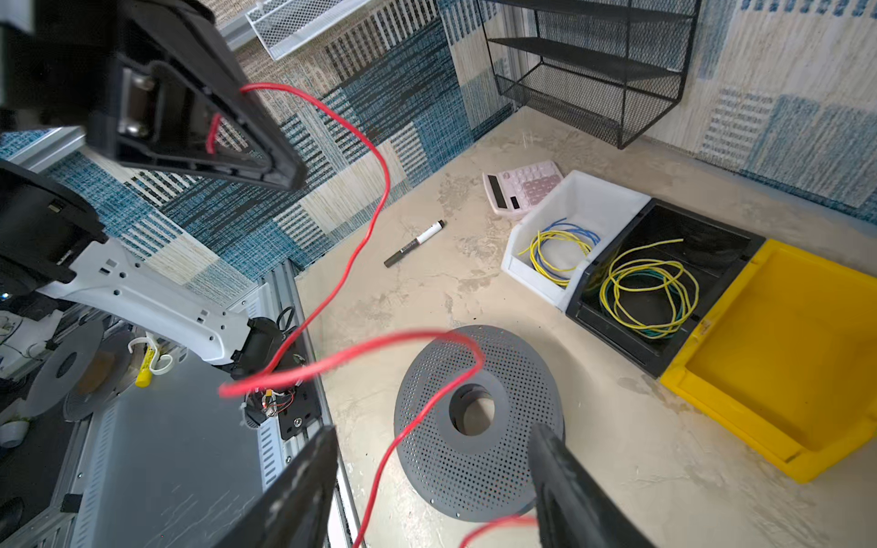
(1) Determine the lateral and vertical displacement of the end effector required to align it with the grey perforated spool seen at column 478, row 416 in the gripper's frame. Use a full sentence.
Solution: The in-plane displacement from the gripper axis to the grey perforated spool seen at column 478, row 416 amounts to 2.5 in right and 10.4 in down.
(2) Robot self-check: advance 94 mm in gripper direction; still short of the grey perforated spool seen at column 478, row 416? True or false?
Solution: true
